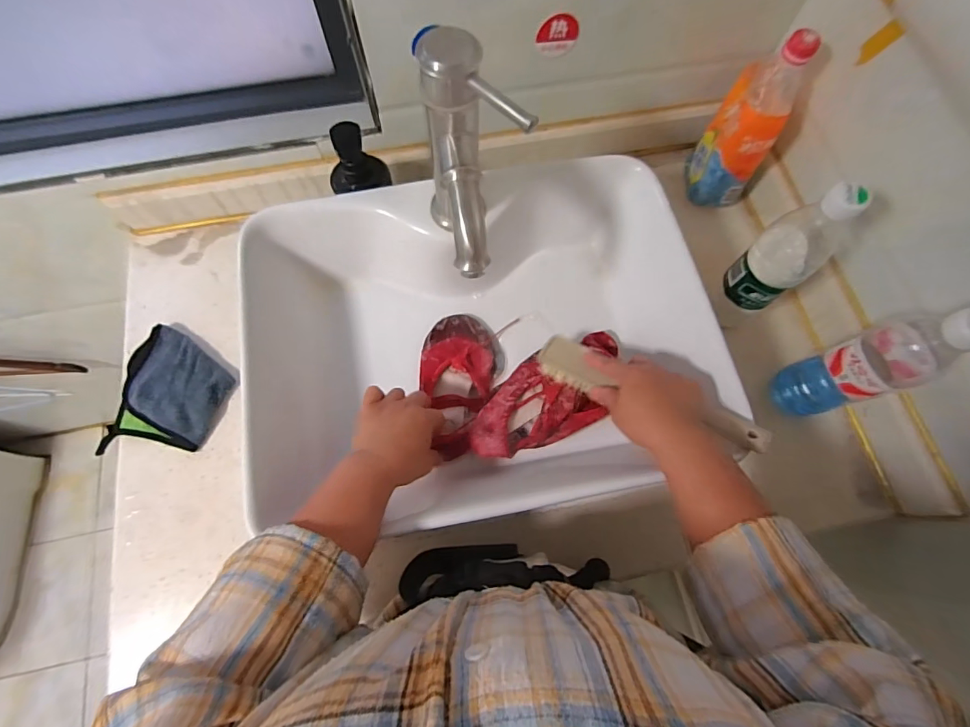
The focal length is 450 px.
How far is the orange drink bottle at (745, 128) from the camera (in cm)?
55.7
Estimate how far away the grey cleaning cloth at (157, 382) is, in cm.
55.6
